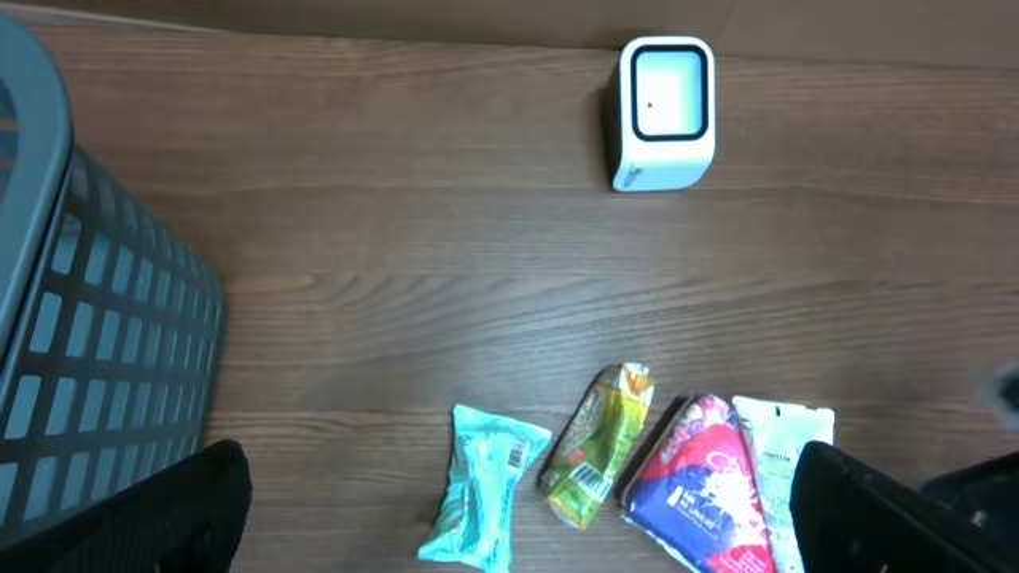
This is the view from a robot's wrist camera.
If this photo were flipped vertically, which side of the purple-red pouch would the teal packet located at x=476, y=510 appear on, right or left?
Answer: left
Using pixel coordinates with the origin at the top-left corner, does the green packet located at x=597, y=467 have a smaller x value than the white sachet located at x=777, y=476?
Answer: yes
Nudging the purple-red pouch so it sits nearer the image's vertical centre line means moving it which way, right or left?
Answer: left
Treating the image as a 2D array with row 0 at the bottom, is the white scanner in a lower-numbered row than the purple-red pouch?
Answer: no
If the image were mirrored left to right before planning, on which side, right or left, would the white sachet located at x=777, y=476 appear?
Answer: left
